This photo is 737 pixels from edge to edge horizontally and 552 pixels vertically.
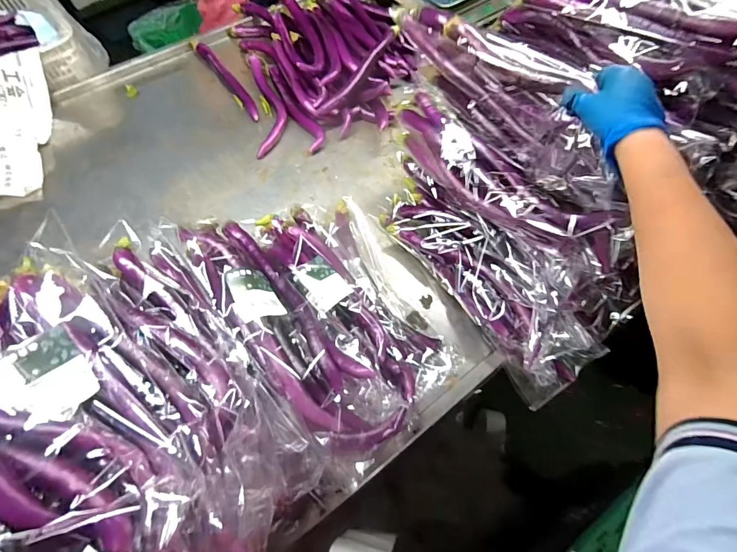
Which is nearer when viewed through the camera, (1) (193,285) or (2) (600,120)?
(2) (600,120)

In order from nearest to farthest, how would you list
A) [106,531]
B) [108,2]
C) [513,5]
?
1. [106,531]
2. [513,5]
3. [108,2]

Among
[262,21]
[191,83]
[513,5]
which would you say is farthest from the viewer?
[262,21]

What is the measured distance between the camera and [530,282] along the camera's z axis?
56.9 cm

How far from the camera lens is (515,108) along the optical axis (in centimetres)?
50.9

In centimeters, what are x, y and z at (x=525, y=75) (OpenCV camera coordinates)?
(19.0, -24.2, 48.3)

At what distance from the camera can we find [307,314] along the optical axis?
51.1cm

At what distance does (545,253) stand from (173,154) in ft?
2.498

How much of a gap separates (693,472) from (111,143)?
1.078 metres

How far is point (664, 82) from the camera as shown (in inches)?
19.27

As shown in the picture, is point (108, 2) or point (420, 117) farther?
point (108, 2)

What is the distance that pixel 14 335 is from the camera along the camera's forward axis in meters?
0.370

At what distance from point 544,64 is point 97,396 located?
580 millimetres

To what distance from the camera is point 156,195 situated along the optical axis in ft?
2.605

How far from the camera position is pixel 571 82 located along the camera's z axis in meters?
0.445

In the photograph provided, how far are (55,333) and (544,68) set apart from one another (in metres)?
0.587

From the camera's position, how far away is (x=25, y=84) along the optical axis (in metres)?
0.864

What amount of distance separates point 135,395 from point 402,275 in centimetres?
45.3

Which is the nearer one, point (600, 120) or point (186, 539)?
point (186, 539)

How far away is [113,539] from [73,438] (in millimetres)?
80

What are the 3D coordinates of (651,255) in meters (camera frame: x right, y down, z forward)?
(0.229, -0.017, 0.325)

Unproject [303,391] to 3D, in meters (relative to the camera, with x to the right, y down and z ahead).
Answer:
(-0.073, 0.131, 0.451)

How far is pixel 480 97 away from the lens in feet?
1.859
